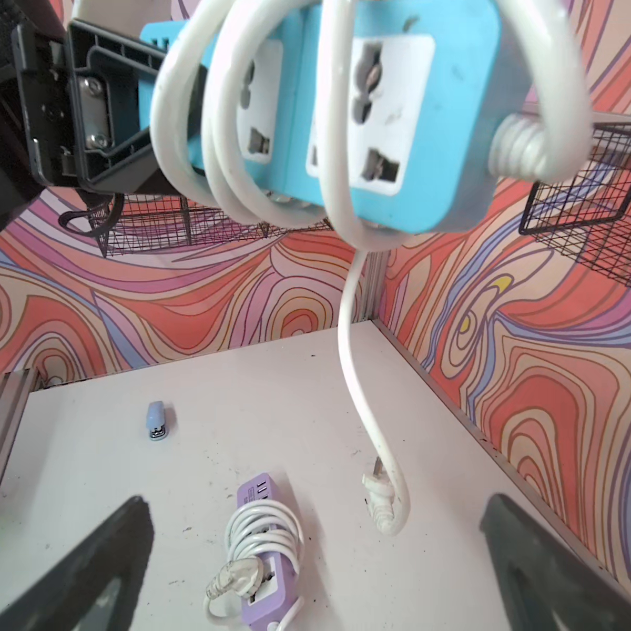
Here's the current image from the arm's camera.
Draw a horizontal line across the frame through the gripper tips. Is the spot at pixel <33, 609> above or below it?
Below
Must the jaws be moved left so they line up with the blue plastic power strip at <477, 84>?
No
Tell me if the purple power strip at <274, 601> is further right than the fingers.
No
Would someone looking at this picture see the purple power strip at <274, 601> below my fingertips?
Yes
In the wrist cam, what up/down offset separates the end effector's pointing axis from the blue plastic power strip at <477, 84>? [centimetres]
Up 9.5 centimeters
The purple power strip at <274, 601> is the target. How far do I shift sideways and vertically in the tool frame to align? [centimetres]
Left 4.1 centimeters and down 29.8 centimeters
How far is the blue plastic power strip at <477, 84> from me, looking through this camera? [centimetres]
~7.5 centimeters
